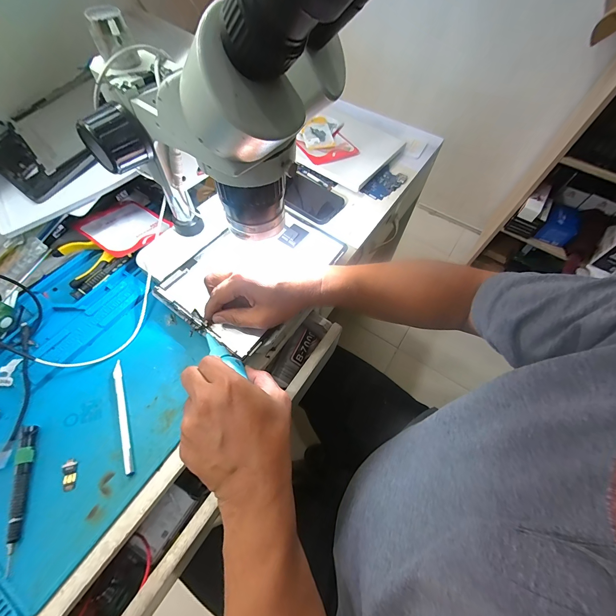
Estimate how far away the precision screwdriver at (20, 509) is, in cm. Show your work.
Opposite edges: (26, 426), (8, 576)
Real size across the line of sight: about 15.5 cm
Size in pixels = sqrt((26 - 8)^2 + (576 - 426)^2) = 151 px
Focal length: about 290 px
Distance = focal length * real size / size in pixels = 290 * 15.5 / 151 = 29.8 cm
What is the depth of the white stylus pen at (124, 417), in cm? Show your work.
Opposite edges: (116, 362), (129, 475)
Real size across the line of sight: about 13.5 cm
Size in pixels = sqrt((129 - 116)^2 + (475 - 362)^2) = 114 px
Distance = focal length * real size / size in pixels = 290 * 13.5 / 114 = 34.3 cm
